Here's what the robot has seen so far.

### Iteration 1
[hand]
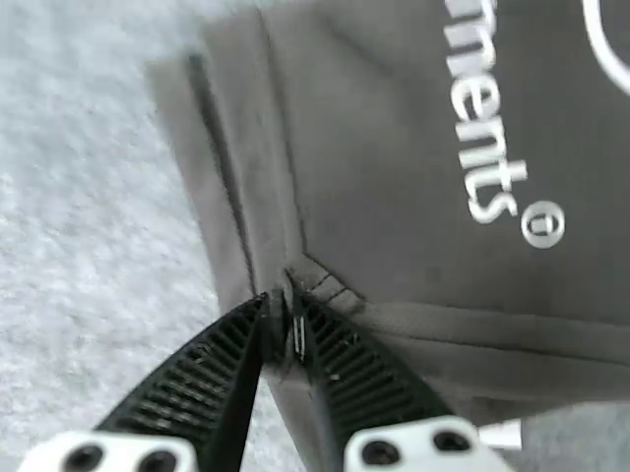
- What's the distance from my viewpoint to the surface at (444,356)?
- 5.7 inches.
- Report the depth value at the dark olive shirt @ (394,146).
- 5.3 inches.
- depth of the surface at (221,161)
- 5.5 inches.
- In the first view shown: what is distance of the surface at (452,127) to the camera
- 5.3 inches.

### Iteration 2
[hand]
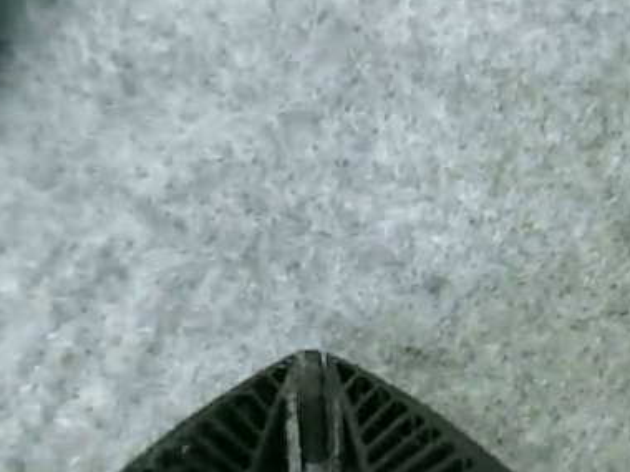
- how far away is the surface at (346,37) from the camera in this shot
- 5.3 inches.
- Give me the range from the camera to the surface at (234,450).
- 4.0 inches.

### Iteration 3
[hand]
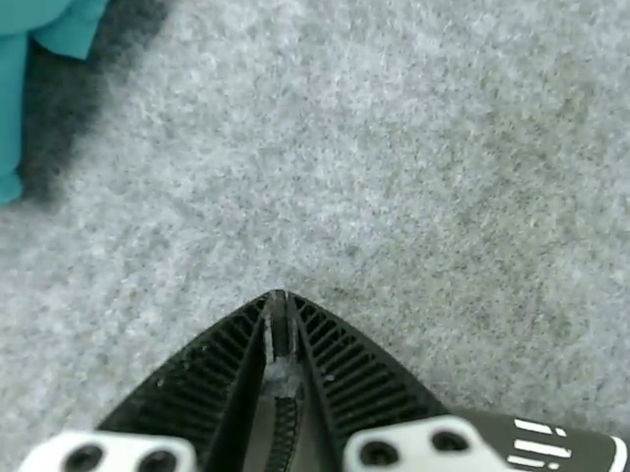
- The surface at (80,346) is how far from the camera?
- 5.1 inches.
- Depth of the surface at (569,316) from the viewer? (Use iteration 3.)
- 5.8 inches.

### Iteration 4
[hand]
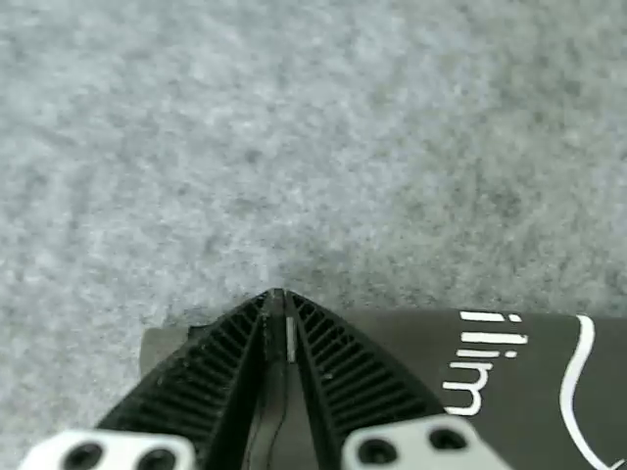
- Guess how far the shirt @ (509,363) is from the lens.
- 4.8 inches.
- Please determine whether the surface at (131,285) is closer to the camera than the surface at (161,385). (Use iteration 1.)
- No.
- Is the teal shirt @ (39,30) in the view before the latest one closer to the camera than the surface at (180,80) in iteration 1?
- Yes.

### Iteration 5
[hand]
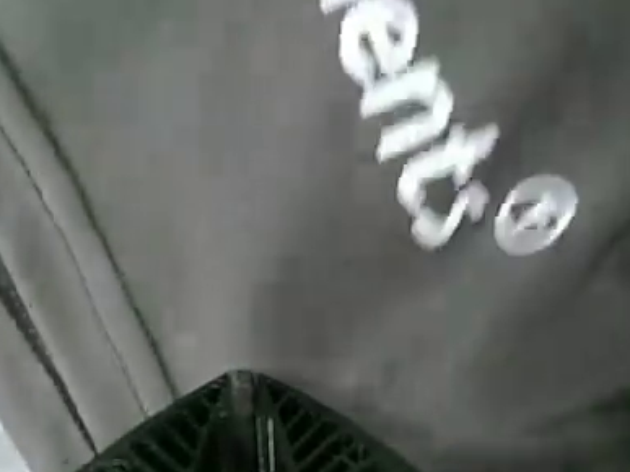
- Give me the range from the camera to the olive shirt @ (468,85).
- 5.2 inches.
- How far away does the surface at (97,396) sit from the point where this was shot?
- 5.4 inches.
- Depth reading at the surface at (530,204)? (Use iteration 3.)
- 5.7 inches.

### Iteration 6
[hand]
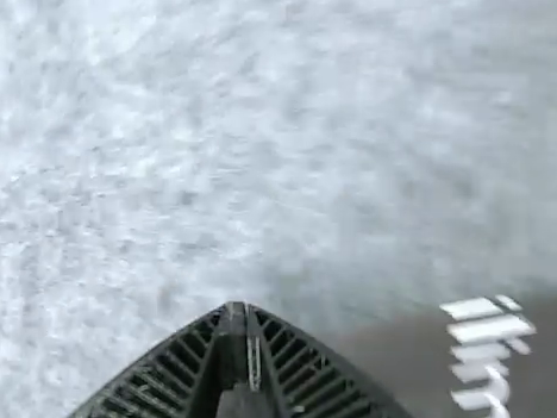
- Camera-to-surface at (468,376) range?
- 5.3 inches.
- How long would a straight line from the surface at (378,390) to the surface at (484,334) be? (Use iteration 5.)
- 0.9 inches.
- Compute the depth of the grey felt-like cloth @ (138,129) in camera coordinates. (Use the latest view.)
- 5.8 inches.
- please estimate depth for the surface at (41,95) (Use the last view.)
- 5.8 inches.
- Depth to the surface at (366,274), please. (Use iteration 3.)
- 5.5 inches.
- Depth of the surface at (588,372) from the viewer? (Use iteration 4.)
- 4.9 inches.
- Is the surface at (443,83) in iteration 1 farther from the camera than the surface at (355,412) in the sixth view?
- Yes.
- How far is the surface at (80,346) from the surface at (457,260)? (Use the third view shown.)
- 4.6 inches.
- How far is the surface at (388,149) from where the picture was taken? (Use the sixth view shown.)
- 5.8 inches.
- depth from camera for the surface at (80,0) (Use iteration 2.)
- 5.2 inches.
